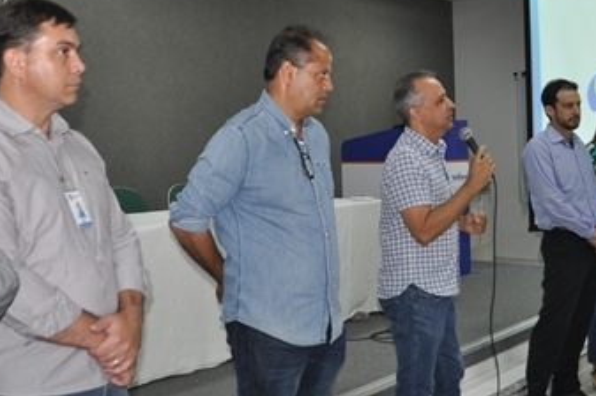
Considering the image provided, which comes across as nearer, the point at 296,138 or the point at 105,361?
the point at 105,361

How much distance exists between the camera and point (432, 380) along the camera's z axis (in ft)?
9.27

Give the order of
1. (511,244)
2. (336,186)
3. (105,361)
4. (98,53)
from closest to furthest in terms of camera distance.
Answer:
(105,361) < (98,53) < (336,186) < (511,244)

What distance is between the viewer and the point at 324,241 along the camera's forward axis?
6.97 ft

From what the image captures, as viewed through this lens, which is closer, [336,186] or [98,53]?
[98,53]

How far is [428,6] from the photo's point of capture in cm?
862

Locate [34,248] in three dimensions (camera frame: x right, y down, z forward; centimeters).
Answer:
(-52, 10, 151)

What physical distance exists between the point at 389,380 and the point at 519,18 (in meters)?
5.88

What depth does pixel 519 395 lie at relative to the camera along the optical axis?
393 cm

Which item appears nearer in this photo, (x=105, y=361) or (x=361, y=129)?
(x=105, y=361)

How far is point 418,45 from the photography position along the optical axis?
27.8 ft

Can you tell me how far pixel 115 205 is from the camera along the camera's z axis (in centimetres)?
184

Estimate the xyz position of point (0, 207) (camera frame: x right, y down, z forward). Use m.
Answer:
(-0.57, 0.02, 1.47)

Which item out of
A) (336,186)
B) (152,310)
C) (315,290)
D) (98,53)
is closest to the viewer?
(315,290)

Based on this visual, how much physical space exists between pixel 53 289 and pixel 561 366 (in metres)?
3.16

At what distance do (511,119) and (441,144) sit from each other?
5955 mm

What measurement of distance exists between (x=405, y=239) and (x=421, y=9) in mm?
6251

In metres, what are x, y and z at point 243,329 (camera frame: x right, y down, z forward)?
(-0.14, 0.34, 2.05)

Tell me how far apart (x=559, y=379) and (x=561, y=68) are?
2644mm

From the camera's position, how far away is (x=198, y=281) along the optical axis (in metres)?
3.72

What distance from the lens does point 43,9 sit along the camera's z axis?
1590mm

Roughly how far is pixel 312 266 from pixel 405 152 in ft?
2.69

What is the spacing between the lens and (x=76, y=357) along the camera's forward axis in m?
1.52
